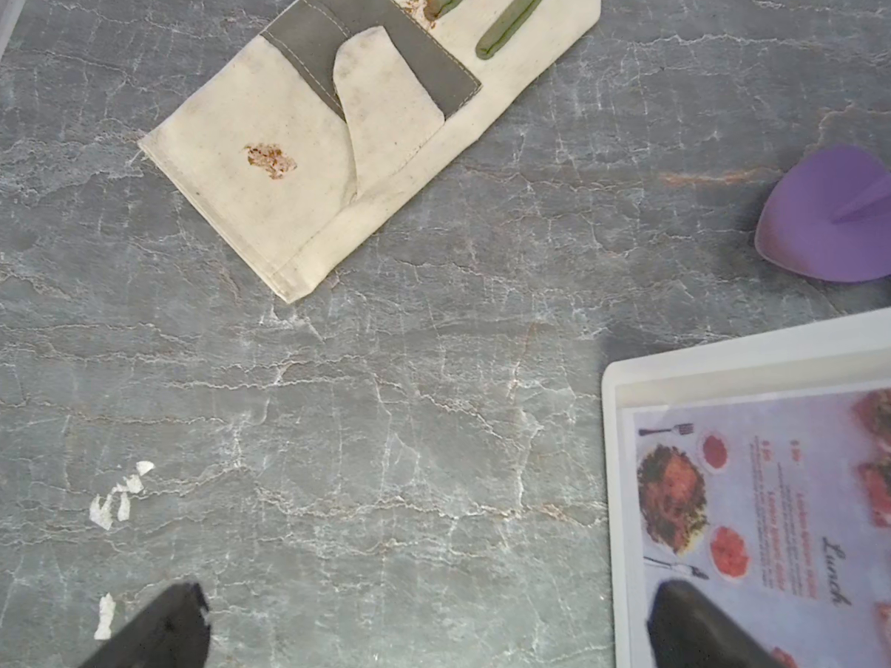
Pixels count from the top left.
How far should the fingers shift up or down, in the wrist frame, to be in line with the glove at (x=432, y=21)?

Moving 10.8 cm up aligns it.

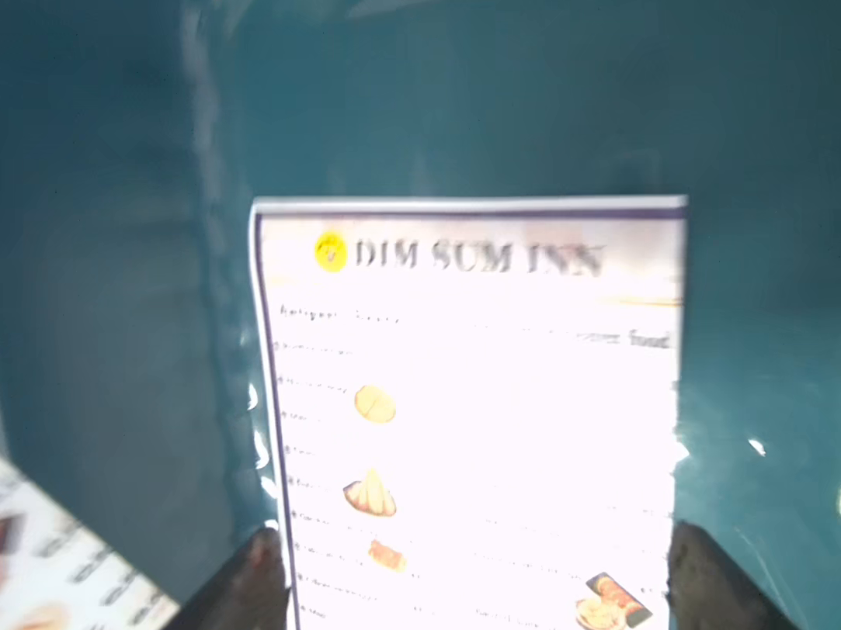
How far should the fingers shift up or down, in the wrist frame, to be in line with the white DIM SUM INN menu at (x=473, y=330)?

Moving 0.3 cm up aligns it.

